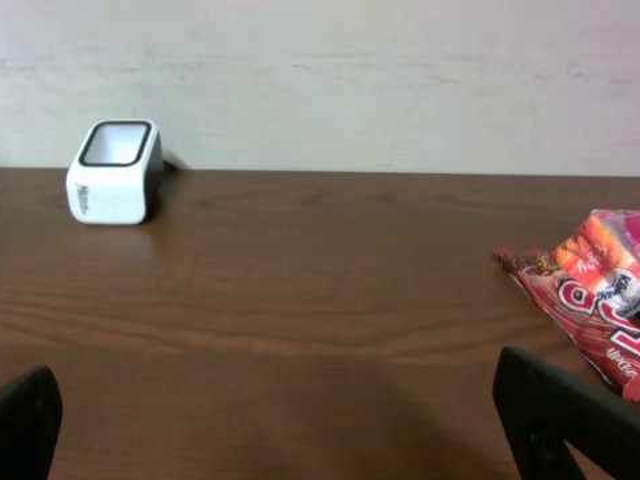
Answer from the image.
Does the end effector have to travel left to line up with the red packet located at column 638, row 367?
=> no
fingertips to the red packet located at column 638, row 367, forward component along the gripper's axis only? A rough figure will do.
=> 6in
